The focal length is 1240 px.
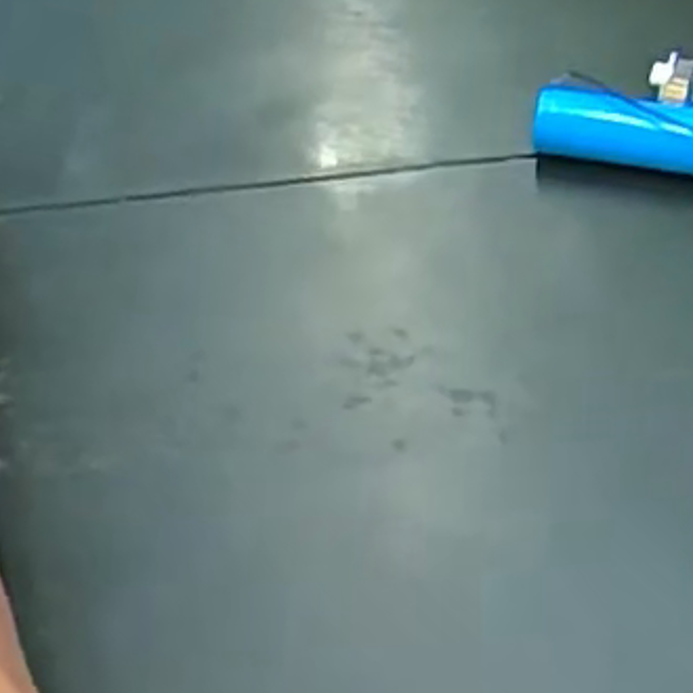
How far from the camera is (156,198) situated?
0.920 feet

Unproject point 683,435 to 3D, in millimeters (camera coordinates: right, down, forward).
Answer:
(63, 17, 229)

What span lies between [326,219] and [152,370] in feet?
0.168

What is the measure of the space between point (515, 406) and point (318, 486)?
0.134 feet

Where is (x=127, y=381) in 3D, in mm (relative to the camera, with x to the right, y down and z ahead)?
(-43, 7, 251)

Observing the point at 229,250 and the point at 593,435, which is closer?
the point at 593,435

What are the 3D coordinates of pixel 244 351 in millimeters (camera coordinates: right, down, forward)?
(-20, 1, 251)

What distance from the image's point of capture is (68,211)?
28.1 cm

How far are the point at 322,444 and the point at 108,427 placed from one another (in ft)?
0.138

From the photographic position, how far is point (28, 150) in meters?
0.292

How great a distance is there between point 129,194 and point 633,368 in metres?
0.118

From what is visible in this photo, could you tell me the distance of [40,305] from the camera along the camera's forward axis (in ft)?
0.870

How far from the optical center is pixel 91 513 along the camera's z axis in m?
0.237

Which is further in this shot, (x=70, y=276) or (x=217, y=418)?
(x=70, y=276)

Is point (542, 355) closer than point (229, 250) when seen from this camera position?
Yes

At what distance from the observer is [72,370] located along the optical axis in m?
0.254

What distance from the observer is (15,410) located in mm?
249

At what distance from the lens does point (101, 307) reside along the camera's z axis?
0.862 ft

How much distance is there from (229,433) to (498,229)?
0.239 ft

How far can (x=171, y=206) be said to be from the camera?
0.279 m
